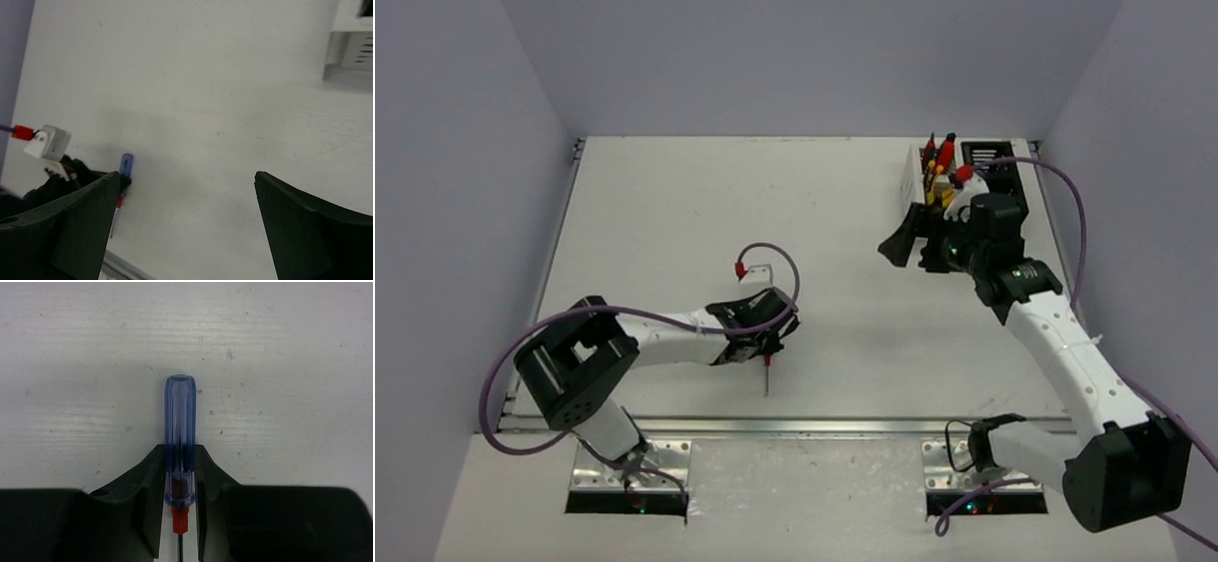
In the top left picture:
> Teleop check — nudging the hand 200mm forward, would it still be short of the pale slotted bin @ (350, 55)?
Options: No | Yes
No
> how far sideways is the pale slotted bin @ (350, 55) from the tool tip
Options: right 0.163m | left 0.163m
right 0.163m
